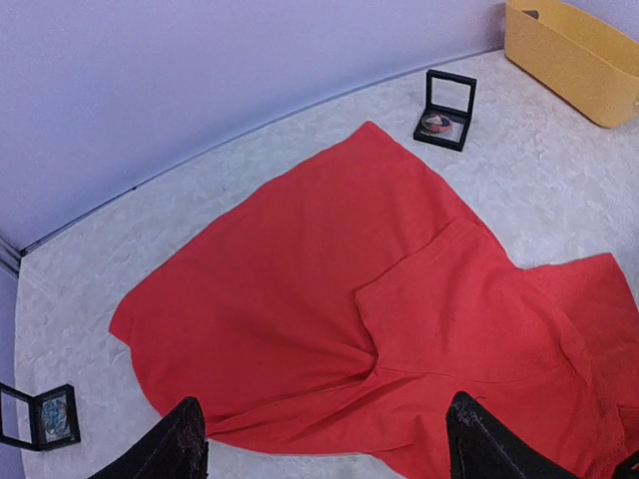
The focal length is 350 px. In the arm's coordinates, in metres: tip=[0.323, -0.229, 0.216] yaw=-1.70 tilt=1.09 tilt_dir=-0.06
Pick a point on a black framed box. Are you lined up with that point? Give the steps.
Black framed box: pixel (442, 127)
Where the gripper would land if lowered vertically: (355, 445)
Offset right in the image: about 0.146 m
Offset up in the image: about 0.369 m
Image right, in the arm's axes = (cos(yaw), sin(yaw)) = (cos(-1.70), sin(-1.70)) = (-0.129, -0.992)
Image up, in the arm's axes = (-sin(yaw), cos(yaw)) = (0.992, -0.129)
Move = offset right * image right + offset up * image up = 0.146 * (-0.129, -0.992) + 0.369 * (0.992, -0.129) = (0.347, -0.192) m
Goal = tip + move = (0.323, -0.229) + (0.347, -0.192) = (0.670, -0.421) m
Length of the move = sqrt(0.347^2 + (-0.192)^2) = 0.397 m
Lined up (within 0.02 m)? 0.397 >= 0.02, so no
